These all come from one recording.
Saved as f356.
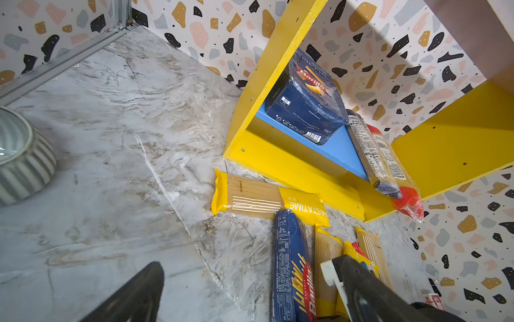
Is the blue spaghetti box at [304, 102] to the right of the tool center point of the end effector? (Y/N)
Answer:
Y.
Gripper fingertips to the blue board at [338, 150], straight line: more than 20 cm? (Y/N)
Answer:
Y.
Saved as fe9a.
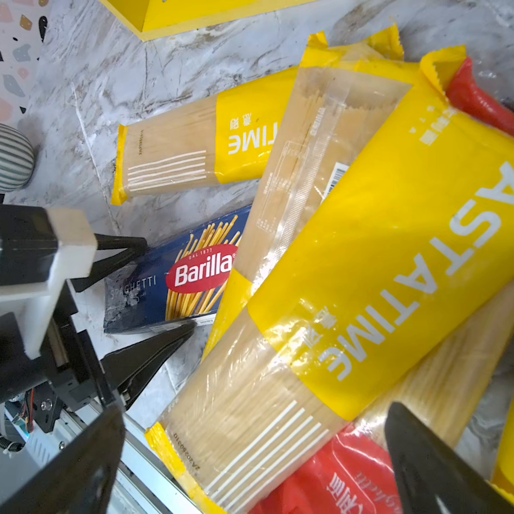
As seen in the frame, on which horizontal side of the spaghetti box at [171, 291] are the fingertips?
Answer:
Right.
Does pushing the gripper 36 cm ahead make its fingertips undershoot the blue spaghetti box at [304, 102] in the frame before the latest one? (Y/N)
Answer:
N.
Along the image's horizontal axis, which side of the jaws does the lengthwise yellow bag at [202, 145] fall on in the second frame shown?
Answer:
Left.
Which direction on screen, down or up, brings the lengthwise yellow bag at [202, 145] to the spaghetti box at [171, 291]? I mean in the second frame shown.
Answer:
Down.
